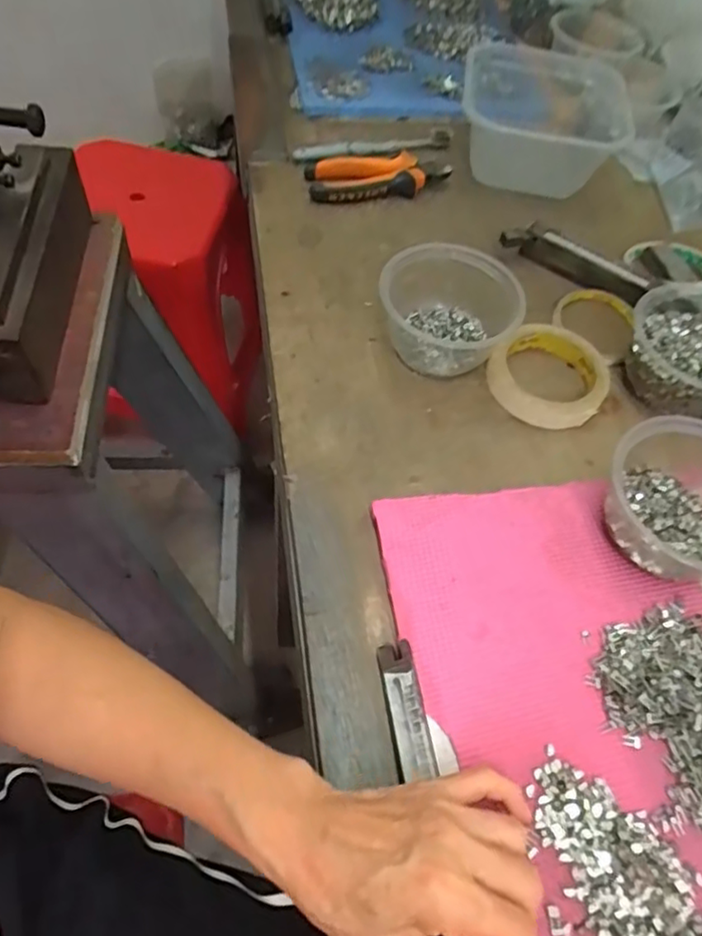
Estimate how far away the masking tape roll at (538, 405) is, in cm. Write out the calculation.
Opposite edges: (485, 376), (610, 376)
True size across the view ~ 10.5 cm
Size in pixels = 610 - 485 = 125 px
Focal length ~ 630 px
Depth = focal length * true size / size in pixels = 630 * 10.5 / 125 = 52.9 cm
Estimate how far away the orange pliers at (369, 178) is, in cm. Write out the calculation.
Opposite edges: (305, 180), (452, 169)
True size across the view ~ 15.0 cm
Size in pixels = sqrt((452 - 305)**2 + (180 - 169)**2) = 147 px
Depth = focal length * true size / size in pixels = 630 * 15.0 / 147 = 64.3 cm
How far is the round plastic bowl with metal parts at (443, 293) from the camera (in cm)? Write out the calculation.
Opposite edges: (381, 307), (525, 307)
True size across the view ~ 12.0 cm
Size in pixels = 525 - 381 = 144 px
Depth = focal length * true size / size in pixels = 630 * 12.0 / 144 = 52.5 cm
